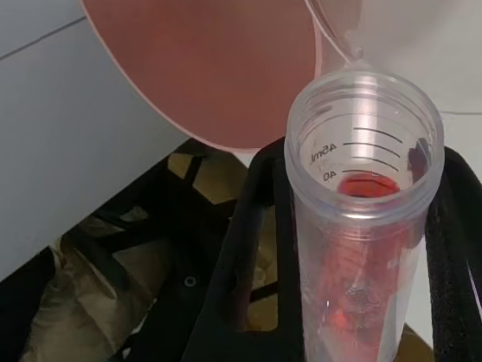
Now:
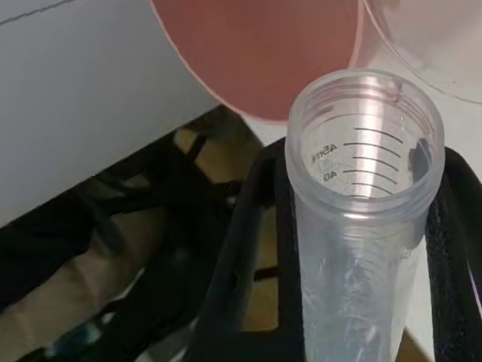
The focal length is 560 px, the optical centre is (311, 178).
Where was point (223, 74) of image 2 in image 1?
[188, 106]
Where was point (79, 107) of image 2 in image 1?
[56, 154]
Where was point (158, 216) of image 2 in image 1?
[161, 249]
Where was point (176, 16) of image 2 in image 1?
[128, 52]
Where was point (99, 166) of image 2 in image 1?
[89, 208]
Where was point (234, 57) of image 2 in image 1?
[197, 87]
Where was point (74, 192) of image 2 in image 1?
[72, 236]
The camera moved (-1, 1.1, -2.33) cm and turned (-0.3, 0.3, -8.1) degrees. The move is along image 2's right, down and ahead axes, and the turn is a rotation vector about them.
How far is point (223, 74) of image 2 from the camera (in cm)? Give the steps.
Match in image 1: (188, 106)
Lens distortion: small
Without the rotation = (188, 106) rotated by (0.3, -0.3, 8.1) degrees = (196, 86)
Disparity in x = 196 - 223 = -27 px
Pixels from centre = 196 - 311 = -115 px
Depth = (focal length · move right - pixels from centre · move ahead) / disparity = (560 · (-1) - (-115) · (-2.33)) / (-27) = (-560 - 267.95) / (-27) = -827.95 / (-27) = 30.7 cm
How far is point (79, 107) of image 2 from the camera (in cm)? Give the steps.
Match in image 1: (56, 154)
Lens distortion: small
Without the rotation = (56, 154) rotated by (0.3, -0.3, 8.1) degrees = (59, 115)
Disparity in x = 59 - 79 = -20 px
Pixels from centre = 59 - 311 = -252 px
Depth = (focal length · move right - pixels from centre · move ahead) / disparity = (560 · (-1) - (-252) · (-2.33)) / (-20) = (-560 - 587.16) / (-20) = -1147.16 / (-20) = 57.4 cm
